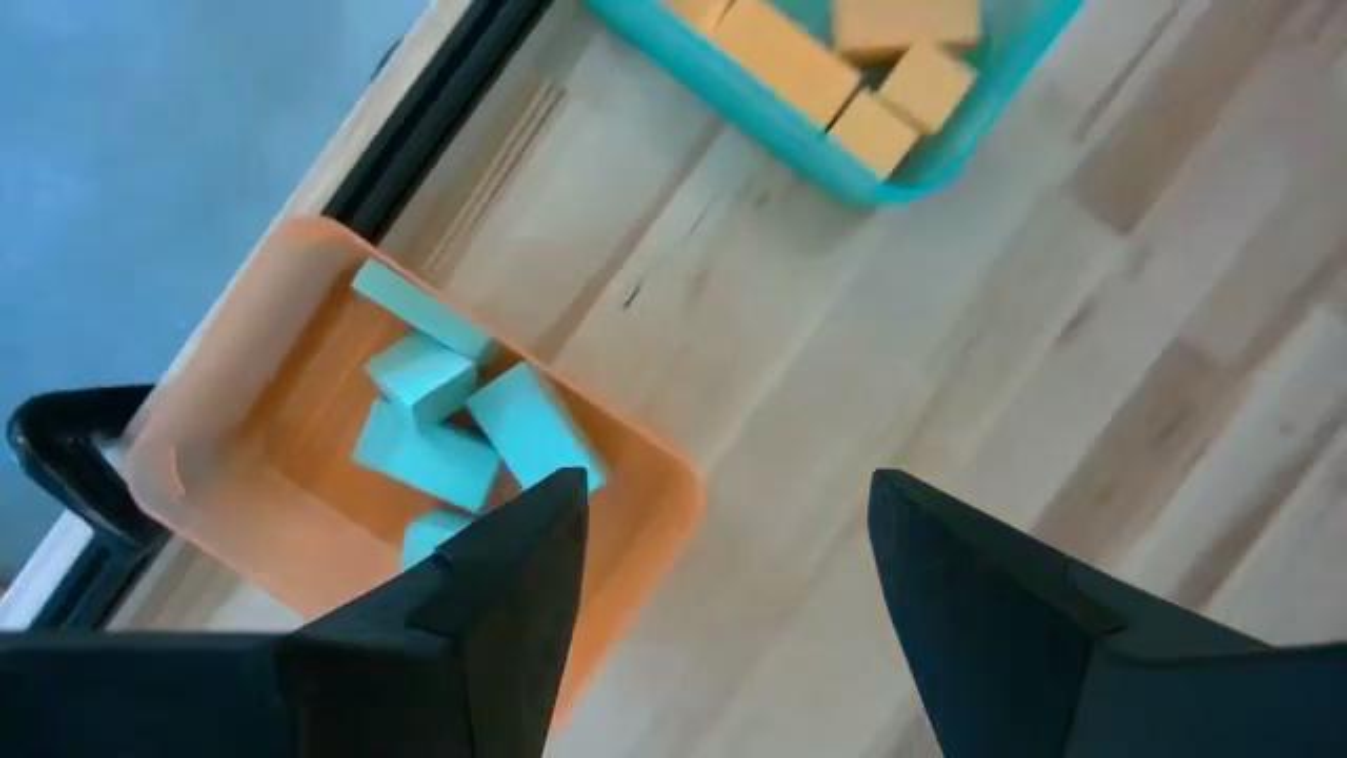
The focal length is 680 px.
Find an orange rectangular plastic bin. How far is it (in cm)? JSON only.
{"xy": [245, 476], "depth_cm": 29.8}
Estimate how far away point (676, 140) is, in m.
0.307
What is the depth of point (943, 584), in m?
0.084
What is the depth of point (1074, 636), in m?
0.062
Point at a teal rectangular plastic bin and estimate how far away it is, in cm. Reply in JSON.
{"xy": [779, 125], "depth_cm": 26.0}
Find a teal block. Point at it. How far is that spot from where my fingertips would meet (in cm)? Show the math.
Where the fingertips would meet: at (741, 504), depth ≈ 11.0 cm
Teal block: at (382, 283), depth ≈ 27.8 cm
Ahead = object depth − fingertip depth = 27.8 − 11.0 = 16.8 cm
Right of the fingertips ≈ -13.1 cm
Down from the fingertips ≈ -6.1 cm
Distance = √(ahead² + right² + down²) = √(16.8² + (-13.1)² + (-6.1)²) = 22.2 cm
